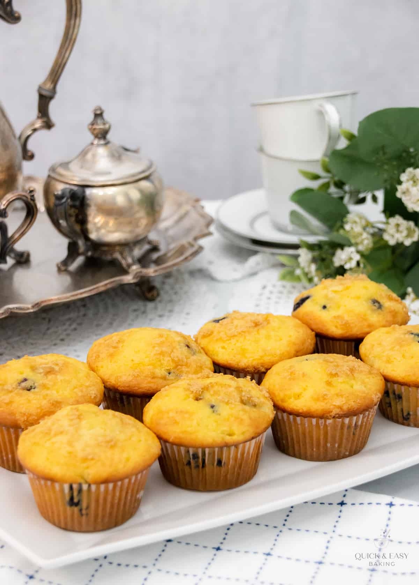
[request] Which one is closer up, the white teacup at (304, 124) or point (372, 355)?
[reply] That would be point (372, 355).
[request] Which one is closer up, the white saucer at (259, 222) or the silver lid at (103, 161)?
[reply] That would be the silver lid.
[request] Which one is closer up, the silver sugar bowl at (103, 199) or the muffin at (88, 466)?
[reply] That would be the muffin.
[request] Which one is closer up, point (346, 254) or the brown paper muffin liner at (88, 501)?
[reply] That would be the brown paper muffin liner at (88, 501).
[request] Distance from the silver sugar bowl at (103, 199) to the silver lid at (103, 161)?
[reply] Somewhere around 1.4 inches.
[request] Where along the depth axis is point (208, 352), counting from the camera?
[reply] I'd estimate 26.4 inches.
